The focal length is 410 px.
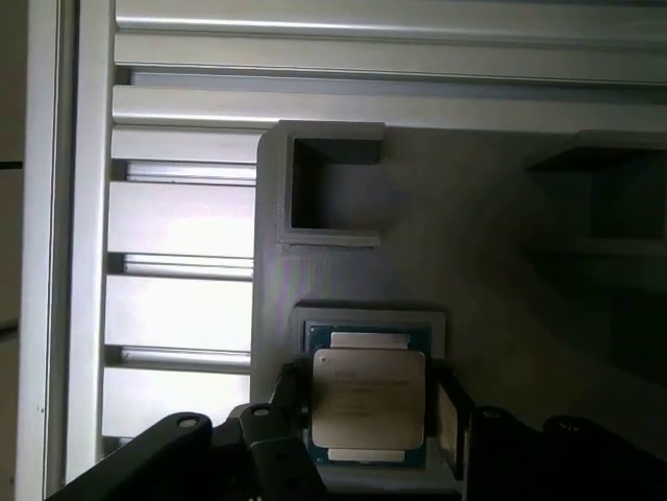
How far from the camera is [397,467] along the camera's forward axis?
0.511ft

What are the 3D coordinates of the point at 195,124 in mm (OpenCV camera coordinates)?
(-59, -55, 174)

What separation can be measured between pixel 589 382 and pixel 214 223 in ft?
0.548

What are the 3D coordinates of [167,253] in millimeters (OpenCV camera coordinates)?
(-71, -1, 173)

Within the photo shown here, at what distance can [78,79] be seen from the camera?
17.2 cm

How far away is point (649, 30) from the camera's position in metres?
0.167

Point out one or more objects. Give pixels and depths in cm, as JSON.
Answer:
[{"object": "cpu", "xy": [367, 399], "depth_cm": 15.3}]

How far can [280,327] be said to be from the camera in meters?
0.165

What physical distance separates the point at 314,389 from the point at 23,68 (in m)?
0.188

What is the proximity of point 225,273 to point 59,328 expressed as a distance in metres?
0.077

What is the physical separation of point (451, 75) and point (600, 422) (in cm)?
15.4

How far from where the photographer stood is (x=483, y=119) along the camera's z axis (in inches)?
6.64

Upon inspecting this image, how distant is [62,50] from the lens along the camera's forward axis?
172 mm

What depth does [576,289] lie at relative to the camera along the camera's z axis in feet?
0.539

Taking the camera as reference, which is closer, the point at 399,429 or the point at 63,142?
the point at 399,429

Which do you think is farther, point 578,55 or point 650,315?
point 578,55

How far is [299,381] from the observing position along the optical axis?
0.150 meters
